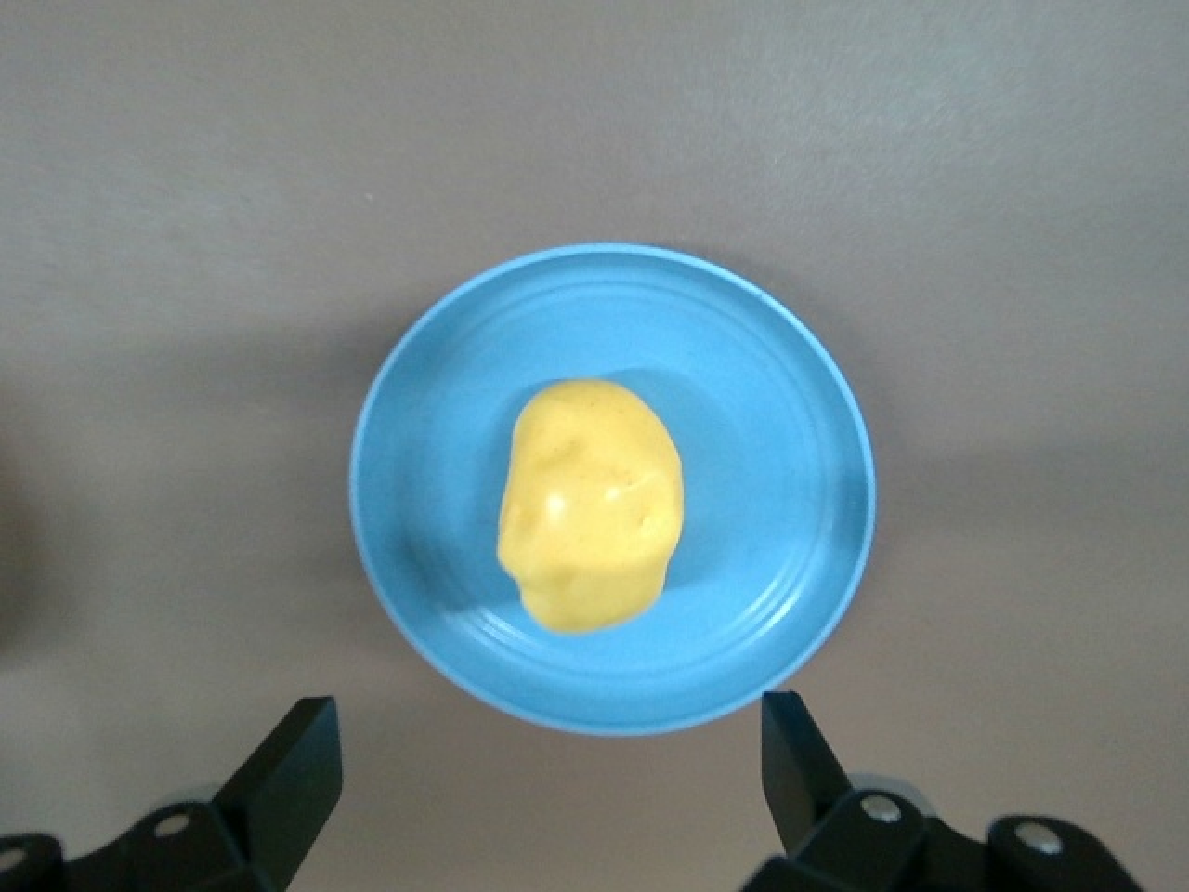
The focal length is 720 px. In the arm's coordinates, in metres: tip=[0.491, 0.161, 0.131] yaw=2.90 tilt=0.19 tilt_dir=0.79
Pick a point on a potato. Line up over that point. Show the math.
Potato: pixel (591, 502)
Spot straight below the gripper: (587, 562)
Offset right in the image ≈ 0.001 m
Offset up in the image ≈ 0.020 m
Image right, in the arm's axes = (cos(yaw), sin(yaw)) = (cos(2.90), sin(2.90)) = (-0.971, 0.239)
Image up, in the arm's axes = (-sin(yaw), cos(yaw)) = (-0.239, -0.971)
Move = offset right × image right + offset up × image up = 0.001 × (-0.971, 0.239) + 0.020 × (-0.239, -0.971) = (-0.006, -0.019) m
Goal = tip + move = (0.491, 0.161) + (-0.006, -0.019) = (0.485, 0.142) m
Length of the move = √((-0.006)² + (-0.019)²) = 0.01992 m
Lined up already (within 0.02 m)? 0.01992 < 0.02, so yes
